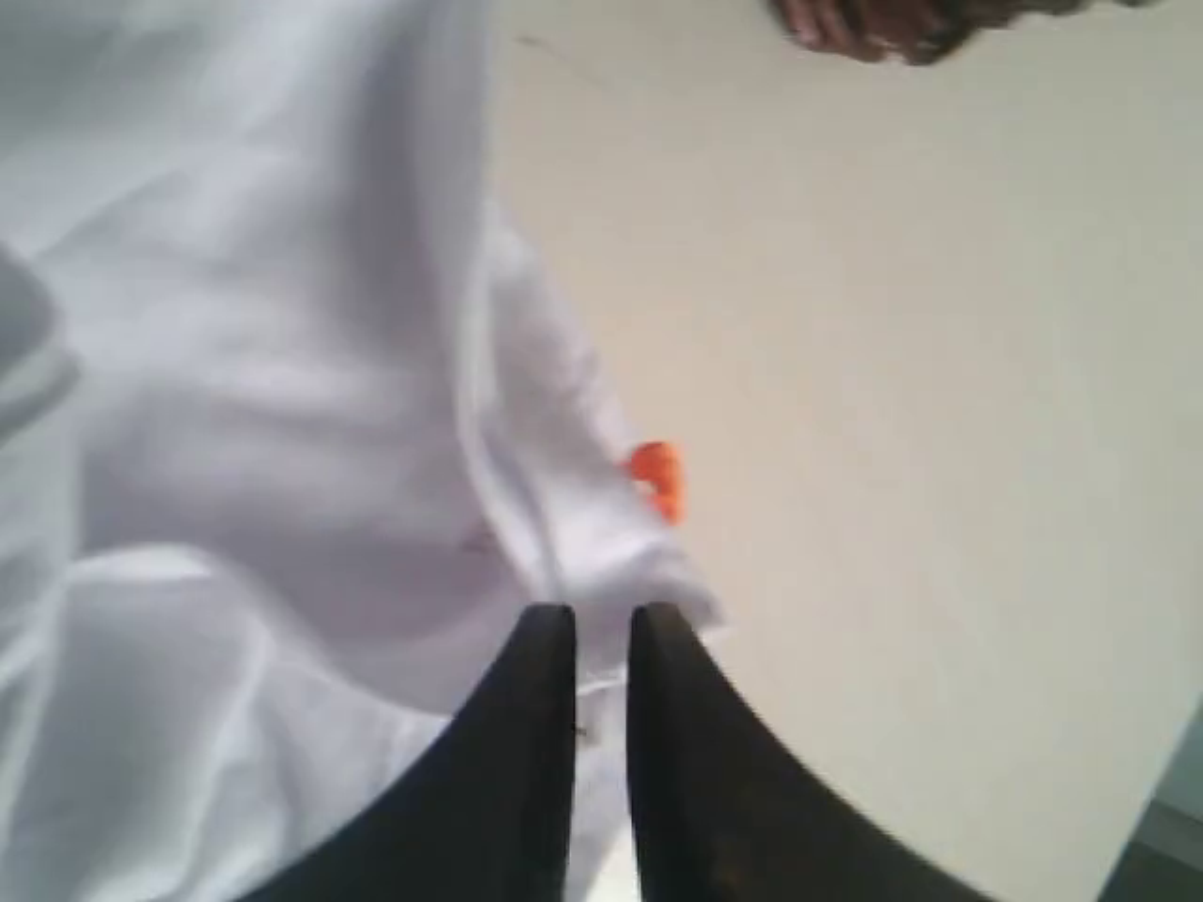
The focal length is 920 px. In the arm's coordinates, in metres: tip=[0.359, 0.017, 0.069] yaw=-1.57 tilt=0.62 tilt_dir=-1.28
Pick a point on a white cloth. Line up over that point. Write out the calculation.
White cloth: pixel (344, 408)
Spot straight below the gripper: (365, 512)
Gap right in the picture ≈ -0.003 m
Gap up in the picture ≈ 0.021 m
Picture right, in the arm's axes = (cos(yaw), sin(yaw)) = (cos(-1.57), sin(-1.57)) = (0.001, -1.000)
Picture up, in the arm's axes = (-sin(yaw), cos(yaw)) = (1.000, 0.001)
Move = gap right × picture right + gap up × picture up = -0.003 × (0.001, -1.000) + 0.021 × (1.000, 0.001) = (0.021, 0.003) m
Goal = tip + move = (0.359, 0.017) + (0.021, 0.003) = (0.380, 0.020) m
Distance to move = √(0.021² + 0.003²) = 0.021 m
Lined up before the move (within 0.02 m)? 0.021 ≥ 0.02, so no
